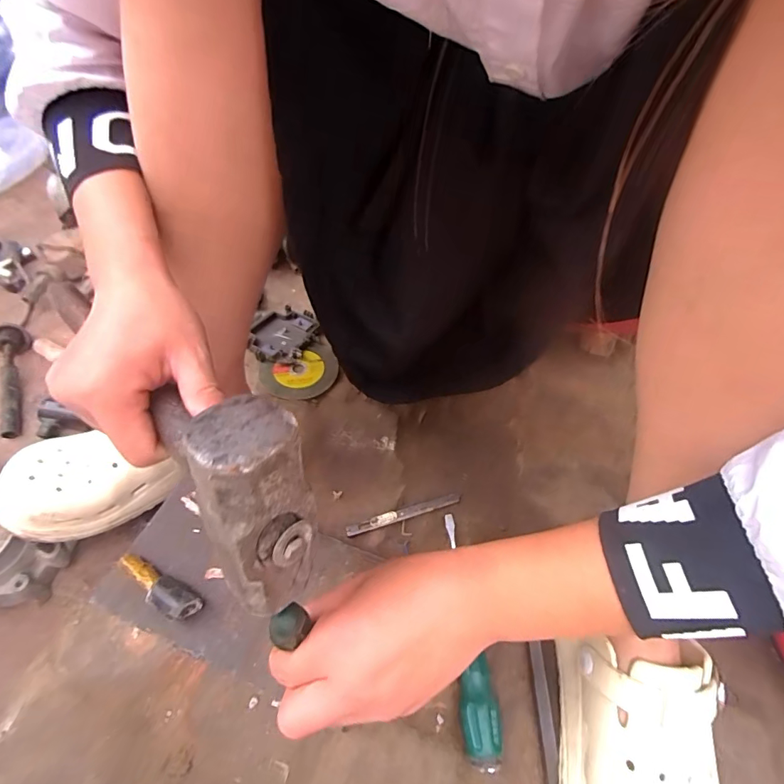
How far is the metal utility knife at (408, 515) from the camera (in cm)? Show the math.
Edge pixels: (345, 532), (459, 496)
True span across the view ≈ 12.6 cm
Apparent span = √((459 − 345)² + (532 − 496)²) = 120 px
Focal length ≈ 440 px
Distance = focal length × true span / apparent span = 440 × 12.6 / 120 = 46.2 cm
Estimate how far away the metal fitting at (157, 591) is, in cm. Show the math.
Edge pixels: (120, 558), (200, 612)
True span across the view ≈ 7.6 cm
Apparent span = √((200 − 120)² + (612 − 558)²) = 97 px
Distance = focal length × true span / apparent span = 440 × 7.6 / 97 = 34.5 cm
